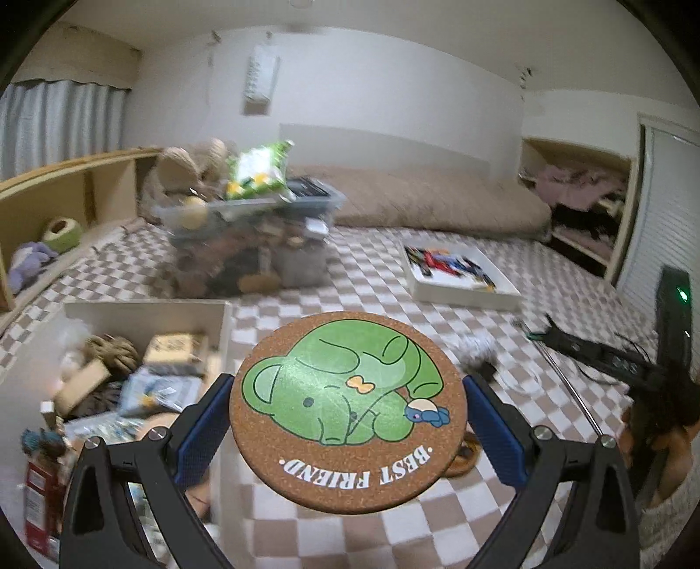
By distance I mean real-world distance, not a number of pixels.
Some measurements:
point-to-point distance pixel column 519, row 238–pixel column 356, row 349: 1.313 meters
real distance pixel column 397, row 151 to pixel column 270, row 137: 0.619 meters
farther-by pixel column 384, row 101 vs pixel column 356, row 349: 0.925 meters
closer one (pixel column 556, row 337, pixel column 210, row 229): pixel column 556, row 337
